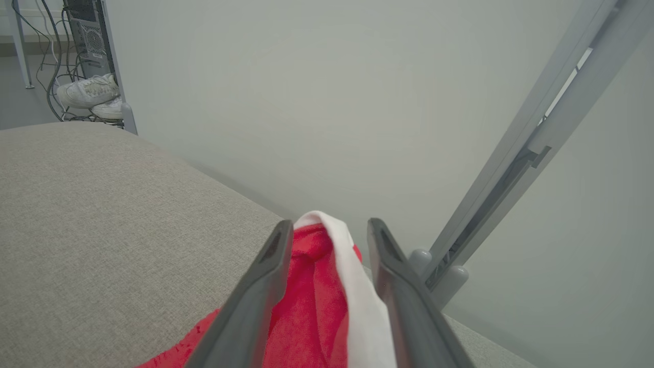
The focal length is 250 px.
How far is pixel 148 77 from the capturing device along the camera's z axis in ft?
2.253

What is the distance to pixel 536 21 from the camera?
297 millimetres

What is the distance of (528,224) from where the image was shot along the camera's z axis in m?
0.407

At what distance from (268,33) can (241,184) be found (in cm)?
37.2

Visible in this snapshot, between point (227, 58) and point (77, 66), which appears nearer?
point (227, 58)

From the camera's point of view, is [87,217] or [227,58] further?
[227,58]

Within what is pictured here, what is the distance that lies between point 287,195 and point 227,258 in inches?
16.11

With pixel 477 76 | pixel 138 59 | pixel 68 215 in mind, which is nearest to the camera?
pixel 68 215

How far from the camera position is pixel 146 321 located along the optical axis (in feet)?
0.561

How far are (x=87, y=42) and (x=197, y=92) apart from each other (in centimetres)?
88.2

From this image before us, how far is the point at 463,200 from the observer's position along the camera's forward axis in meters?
0.439

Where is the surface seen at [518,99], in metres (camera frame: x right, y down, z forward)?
(0.266, -0.146, 0.342)

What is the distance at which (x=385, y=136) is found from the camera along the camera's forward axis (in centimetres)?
45.5

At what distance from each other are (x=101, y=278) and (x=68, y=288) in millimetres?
20

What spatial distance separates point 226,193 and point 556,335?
637mm

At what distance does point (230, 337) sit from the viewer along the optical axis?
0.199ft

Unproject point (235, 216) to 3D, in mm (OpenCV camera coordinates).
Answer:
(-104, 14, 287)

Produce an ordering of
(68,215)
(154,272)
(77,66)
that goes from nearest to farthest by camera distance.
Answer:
(154,272)
(68,215)
(77,66)

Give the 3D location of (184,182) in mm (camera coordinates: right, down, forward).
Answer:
(-182, -29, 321)

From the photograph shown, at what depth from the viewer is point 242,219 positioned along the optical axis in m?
0.287

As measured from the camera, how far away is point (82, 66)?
1.079 metres

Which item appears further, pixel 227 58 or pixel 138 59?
pixel 138 59

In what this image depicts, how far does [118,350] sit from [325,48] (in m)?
0.480
